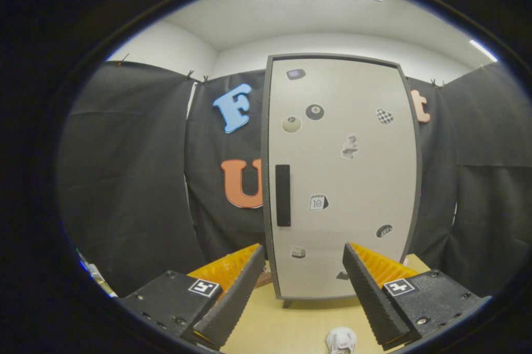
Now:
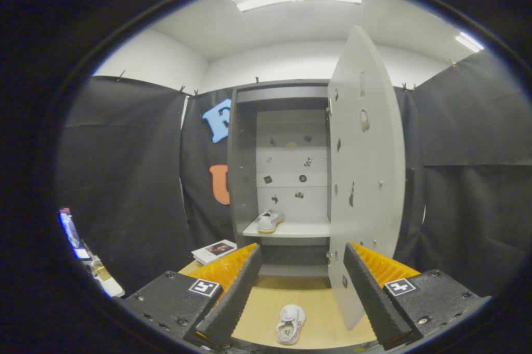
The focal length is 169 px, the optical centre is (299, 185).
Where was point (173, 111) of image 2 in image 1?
[178, 98]
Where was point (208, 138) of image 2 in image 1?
[219, 128]
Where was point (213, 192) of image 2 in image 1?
[225, 192]
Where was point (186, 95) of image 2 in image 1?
[194, 81]
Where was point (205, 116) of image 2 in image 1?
[216, 103]
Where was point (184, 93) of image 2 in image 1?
[192, 79]
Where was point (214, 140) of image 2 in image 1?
[227, 131]
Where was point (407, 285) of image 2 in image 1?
on the gripper
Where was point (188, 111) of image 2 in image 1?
[196, 98]
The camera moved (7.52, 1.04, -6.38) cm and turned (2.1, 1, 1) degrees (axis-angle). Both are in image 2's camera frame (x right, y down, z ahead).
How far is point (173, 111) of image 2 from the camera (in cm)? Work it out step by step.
Match in image 1: (178, 98)
Lens distortion: too large to triangulate
Depth by eye ≈ 80.9 cm
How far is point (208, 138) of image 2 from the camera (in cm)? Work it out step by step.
Match in image 1: (219, 128)
Lens distortion: too large to triangulate
Depth by eye ≈ 95.6 cm
